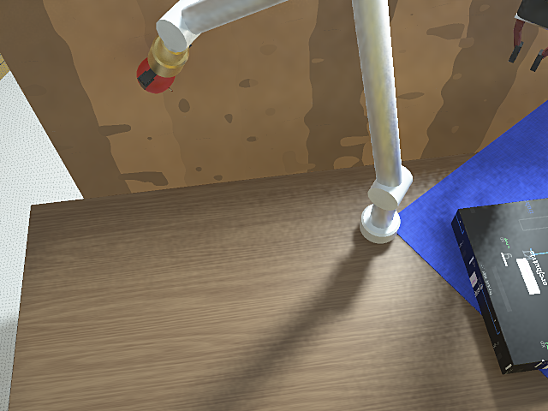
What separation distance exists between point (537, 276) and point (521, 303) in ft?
0.200

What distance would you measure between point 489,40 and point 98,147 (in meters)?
0.940

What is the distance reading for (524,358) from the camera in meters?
0.893

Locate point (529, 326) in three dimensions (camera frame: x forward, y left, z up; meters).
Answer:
(0.920, -0.419, -0.198)

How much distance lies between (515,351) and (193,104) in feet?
2.732

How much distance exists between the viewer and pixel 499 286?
957mm

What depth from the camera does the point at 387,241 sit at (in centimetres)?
106.1

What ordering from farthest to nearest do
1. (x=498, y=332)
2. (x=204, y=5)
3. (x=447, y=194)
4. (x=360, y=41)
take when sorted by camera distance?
(x=447, y=194) > (x=498, y=332) > (x=204, y=5) > (x=360, y=41)

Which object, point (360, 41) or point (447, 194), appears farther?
point (447, 194)

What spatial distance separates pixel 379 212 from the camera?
39.43 inches

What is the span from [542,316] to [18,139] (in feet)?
7.104

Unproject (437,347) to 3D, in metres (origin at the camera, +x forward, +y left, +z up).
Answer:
(0.964, -0.280, -0.243)

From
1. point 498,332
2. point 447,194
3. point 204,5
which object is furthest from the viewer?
point 447,194

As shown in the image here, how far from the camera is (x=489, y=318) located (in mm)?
959

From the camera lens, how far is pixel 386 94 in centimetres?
78.0

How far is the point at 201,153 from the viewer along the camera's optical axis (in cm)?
144.7

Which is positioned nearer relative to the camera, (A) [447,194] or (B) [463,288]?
(B) [463,288]

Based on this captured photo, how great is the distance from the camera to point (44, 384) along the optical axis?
941 millimetres

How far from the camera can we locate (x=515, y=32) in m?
0.958

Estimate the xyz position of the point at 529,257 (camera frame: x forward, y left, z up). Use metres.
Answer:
(0.985, -0.448, -0.091)

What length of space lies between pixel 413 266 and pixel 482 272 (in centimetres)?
12.5

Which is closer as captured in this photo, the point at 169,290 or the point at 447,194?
the point at 169,290

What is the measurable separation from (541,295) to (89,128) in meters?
1.011
